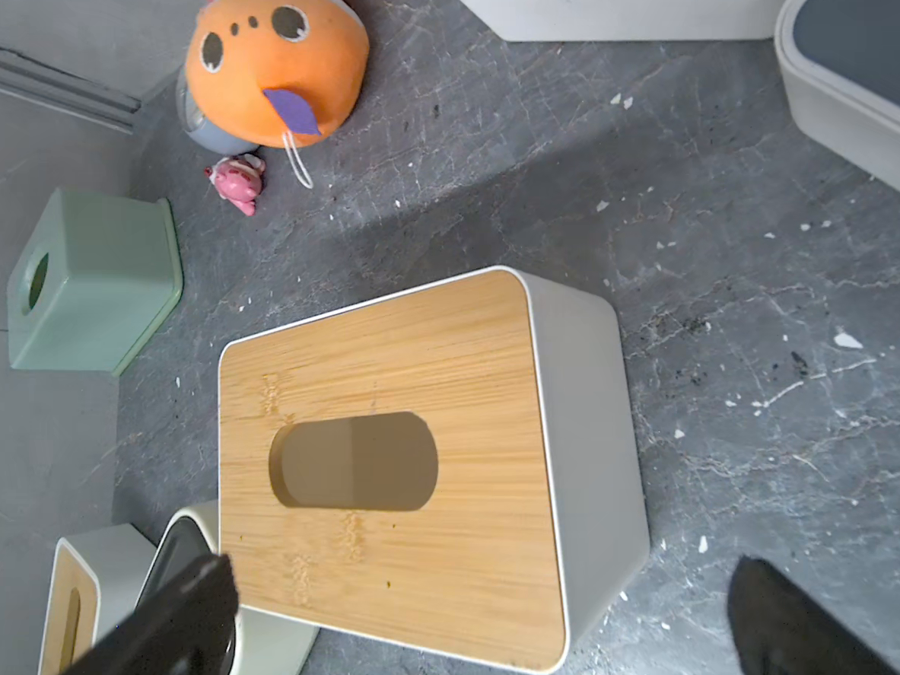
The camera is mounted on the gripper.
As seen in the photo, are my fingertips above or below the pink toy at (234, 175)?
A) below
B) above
A
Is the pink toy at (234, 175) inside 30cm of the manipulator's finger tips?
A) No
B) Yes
A
